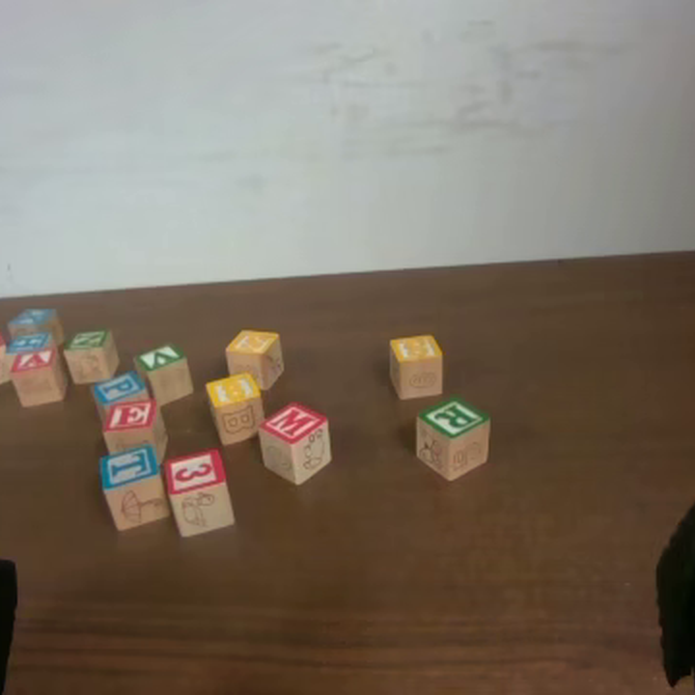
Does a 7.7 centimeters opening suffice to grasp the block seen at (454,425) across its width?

Yep.

